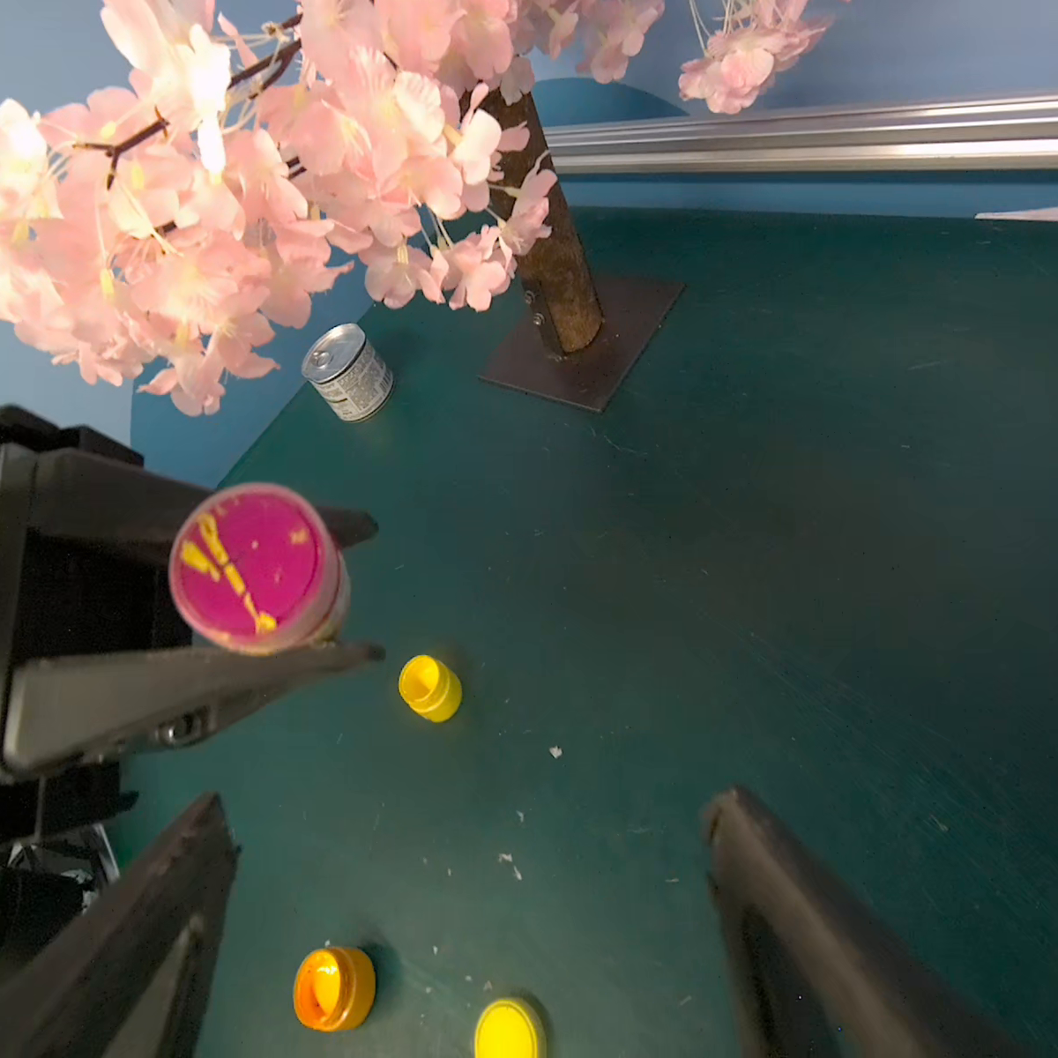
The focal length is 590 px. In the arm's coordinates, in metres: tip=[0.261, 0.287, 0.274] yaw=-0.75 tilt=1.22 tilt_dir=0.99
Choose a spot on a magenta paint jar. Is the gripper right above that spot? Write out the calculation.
Magenta paint jar: pixel (259, 582)
Going straight down, the gripper lands at: (697, 984)
Gap right in the picture: about -0.042 m
Gap up in the picture: about 0.047 m
Picture right, in the arm's axes = (cos(yaw), sin(yaw)) = (cos(-0.75), sin(-0.75)) = (0.732, -0.682)
Picture up, in the arm's axes = (-sin(yaw), cos(yaw)) = (0.682, 0.732)
Move = gap right * picture right + gap up * picture up = -0.042 * (0.732, -0.682) + 0.047 * (0.682, 0.732) = (0.001, 0.063) m
New position = tip + move = (0.261, 0.287) + (0.001, 0.063) = (0.262, 0.350) m
Length of the move = sqrt(0.001^2 + 0.063^2) = 0.063 m
Lined up (within 0.02 m)? 0.063 >= 0.02, so no
